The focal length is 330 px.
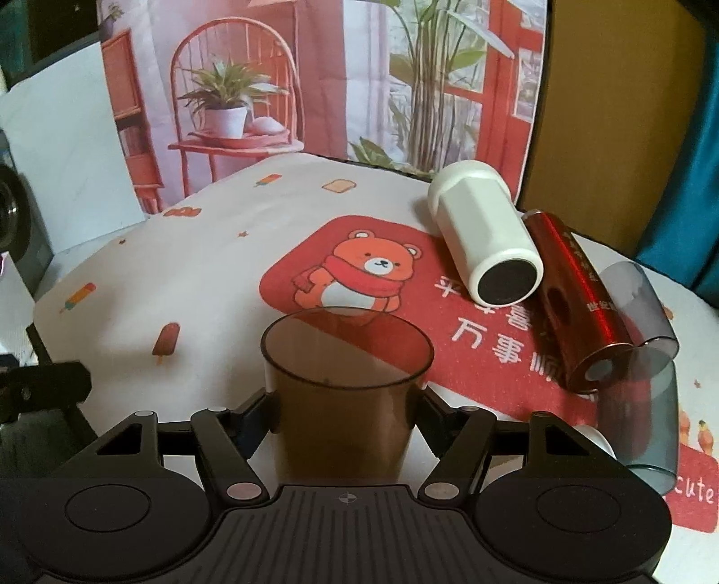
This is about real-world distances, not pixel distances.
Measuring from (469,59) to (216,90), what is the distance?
59.7cm

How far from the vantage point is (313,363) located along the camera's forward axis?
0.456ft

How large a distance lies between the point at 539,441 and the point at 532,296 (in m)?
0.261

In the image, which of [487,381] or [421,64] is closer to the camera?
[487,381]

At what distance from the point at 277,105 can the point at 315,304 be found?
618 mm

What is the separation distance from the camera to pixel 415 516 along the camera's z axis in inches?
1.95

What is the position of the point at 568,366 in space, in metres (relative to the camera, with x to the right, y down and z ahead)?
(0.165, 0.039, 0.205)

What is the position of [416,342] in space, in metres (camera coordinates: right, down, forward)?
(0.028, 0.011, 0.129)

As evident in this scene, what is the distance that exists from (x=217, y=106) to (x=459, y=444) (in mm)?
907

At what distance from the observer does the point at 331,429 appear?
102mm

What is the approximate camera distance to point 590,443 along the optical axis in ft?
0.205

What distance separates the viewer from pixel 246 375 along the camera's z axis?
232 mm

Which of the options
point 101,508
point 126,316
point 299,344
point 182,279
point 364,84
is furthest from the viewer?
point 364,84

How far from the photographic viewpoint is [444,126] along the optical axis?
1.858 ft

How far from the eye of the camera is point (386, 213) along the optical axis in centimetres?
39.4

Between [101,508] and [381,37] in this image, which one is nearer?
[101,508]

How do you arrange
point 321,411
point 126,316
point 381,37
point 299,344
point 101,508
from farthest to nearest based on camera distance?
point 381,37, point 126,316, point 299,344, point 321,411, point 101,508

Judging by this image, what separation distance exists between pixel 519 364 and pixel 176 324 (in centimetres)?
28.5

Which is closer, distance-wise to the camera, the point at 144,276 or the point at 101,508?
the point at 101,508

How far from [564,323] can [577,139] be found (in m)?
0.423

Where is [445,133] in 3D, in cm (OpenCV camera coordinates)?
(20.0, -35.6, 57.5)

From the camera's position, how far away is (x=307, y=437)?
0.106m

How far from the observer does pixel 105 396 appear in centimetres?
21.3
